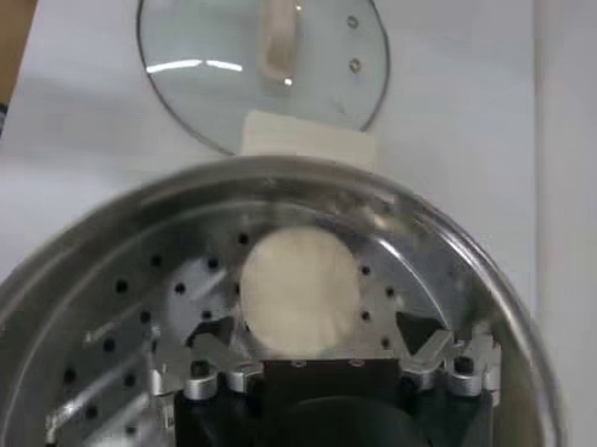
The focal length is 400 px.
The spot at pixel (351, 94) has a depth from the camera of forty-seven centimetres.
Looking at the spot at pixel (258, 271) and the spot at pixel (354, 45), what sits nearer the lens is the spot at pixel (258, 271).
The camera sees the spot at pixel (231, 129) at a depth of forty-three centimetres.
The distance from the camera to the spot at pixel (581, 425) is forty-five centimetres.
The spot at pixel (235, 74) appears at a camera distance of forty-four centimetres.
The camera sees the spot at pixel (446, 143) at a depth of forty-eight centimetres.
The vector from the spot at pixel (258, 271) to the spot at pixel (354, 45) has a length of thirty-six centimetres.
